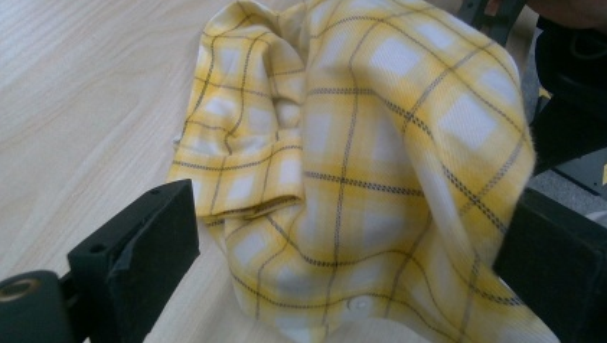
From the camera, how far is the point at (427, 149)? [mm] Just the number. -> 90
From the camera, how far is the point at (440, 188)? [mm] Just the number. -> 90
From the camera, how far is the cloth at (359, 165)? [mm] Just the number. -> 106
From the camera, how far is the point at (428, 176)? [mm] Just the number. -> 91
From the camera, how far is the point at (316, 286)? [mm] Just the number. -> 120
From the camera, how far is the point at (192, 23)? [mm] Just the number. -> 216
